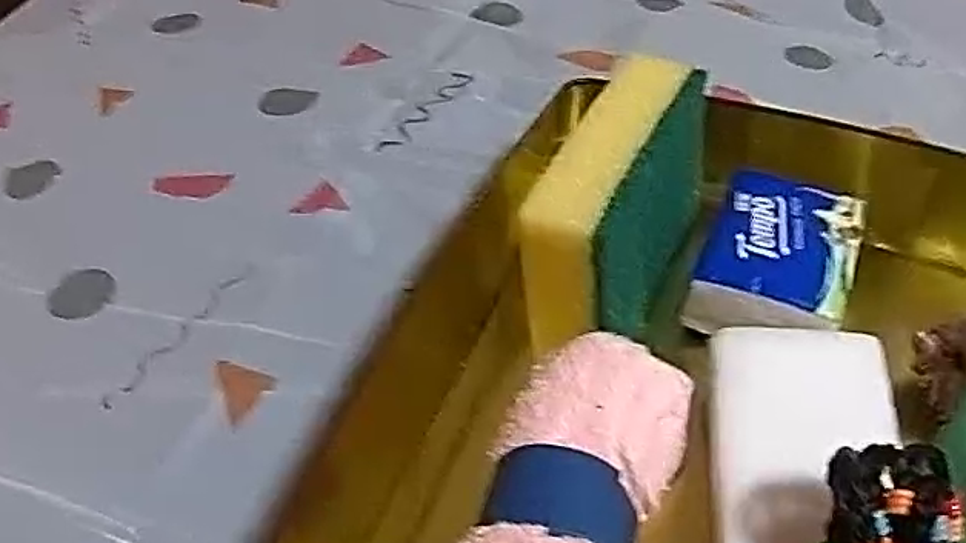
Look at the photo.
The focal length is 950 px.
<question>Looking at this photo directly, which side of the picture is the blue tissue pack on, right or left?
[A] left [B] right</question>
<answer>[B]</answer>
<question>Should I advise someone starting from the blue tissue pack to search to the left in the image for the yellow-green sponge?
[A] no [B] yes</question>
<answer>[B]</answer>
